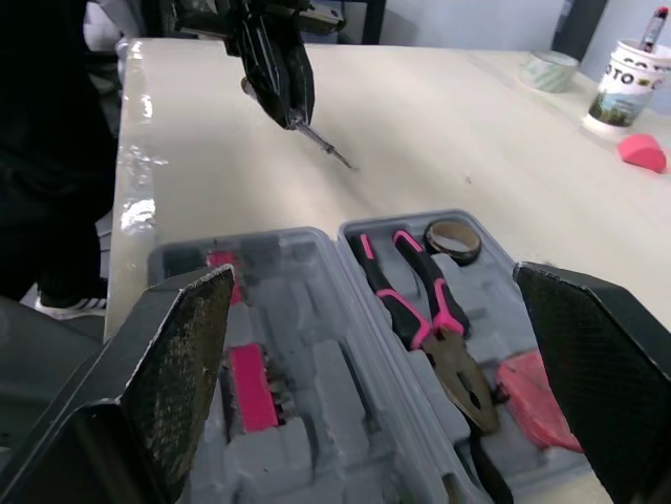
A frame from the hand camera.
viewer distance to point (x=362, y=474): 19 cm
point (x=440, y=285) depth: 27 cm
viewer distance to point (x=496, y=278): 30 cm
